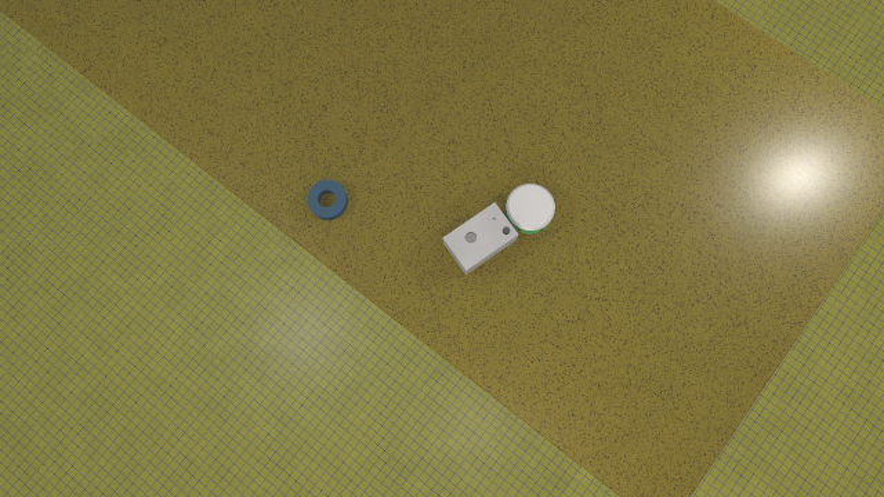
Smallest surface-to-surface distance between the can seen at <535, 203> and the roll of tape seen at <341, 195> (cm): 28
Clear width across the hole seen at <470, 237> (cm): 2
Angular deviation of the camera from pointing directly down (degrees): 11
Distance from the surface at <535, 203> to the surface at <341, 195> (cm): 34
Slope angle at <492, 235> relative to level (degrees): 0
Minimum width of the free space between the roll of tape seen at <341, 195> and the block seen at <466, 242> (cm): 19
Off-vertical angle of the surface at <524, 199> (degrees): 90
